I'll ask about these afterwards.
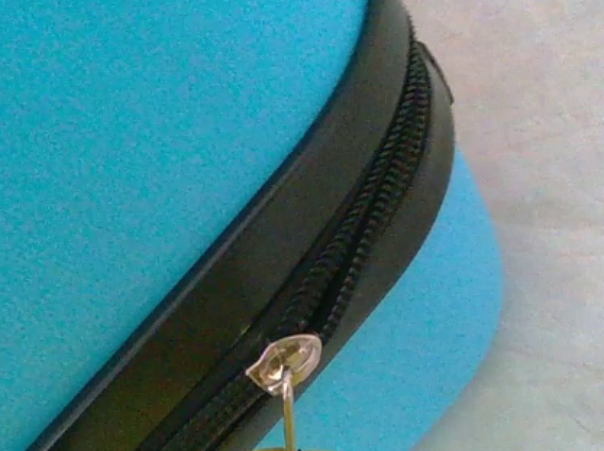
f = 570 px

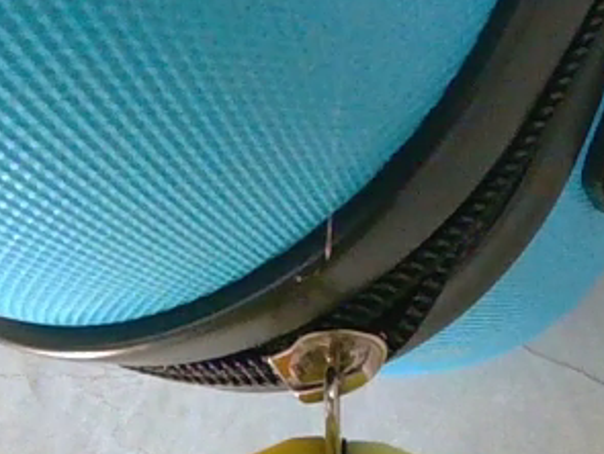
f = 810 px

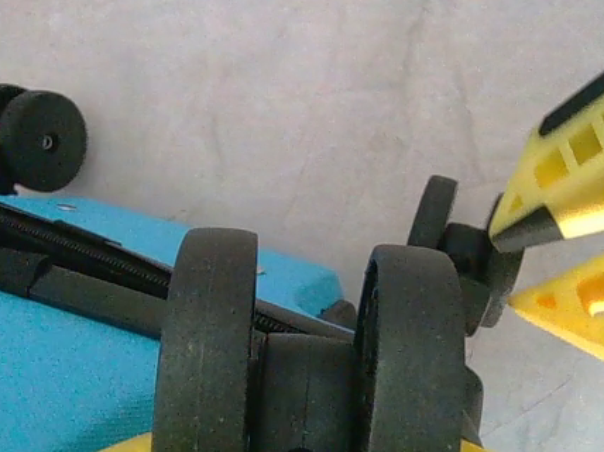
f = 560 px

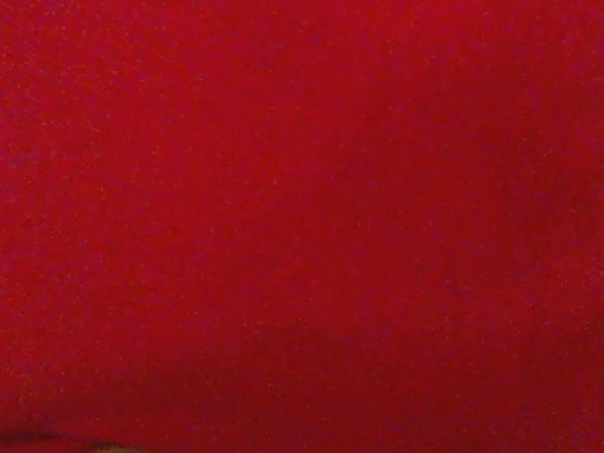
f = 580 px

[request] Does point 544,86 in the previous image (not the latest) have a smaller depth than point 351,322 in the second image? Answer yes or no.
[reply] No
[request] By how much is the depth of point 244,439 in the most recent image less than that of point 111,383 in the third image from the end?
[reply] 175 millimeters
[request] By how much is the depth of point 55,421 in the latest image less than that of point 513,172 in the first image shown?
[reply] 144 millimeters
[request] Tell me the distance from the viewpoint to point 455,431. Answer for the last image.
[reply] 61 millimeters
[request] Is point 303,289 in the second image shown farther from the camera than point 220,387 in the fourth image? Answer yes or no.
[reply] Yes
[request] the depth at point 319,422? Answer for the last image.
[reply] 63 millimeters
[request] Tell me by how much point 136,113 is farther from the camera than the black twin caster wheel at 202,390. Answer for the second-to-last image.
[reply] 280 millimeters
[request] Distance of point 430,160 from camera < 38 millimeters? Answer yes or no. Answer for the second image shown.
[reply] No
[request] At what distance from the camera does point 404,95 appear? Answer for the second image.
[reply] 81 millimeters
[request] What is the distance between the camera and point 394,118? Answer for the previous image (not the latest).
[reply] 307 millimeters
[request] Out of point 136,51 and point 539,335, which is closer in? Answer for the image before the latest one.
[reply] Point 539,335
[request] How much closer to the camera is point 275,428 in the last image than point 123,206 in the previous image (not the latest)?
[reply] 286 millimeters
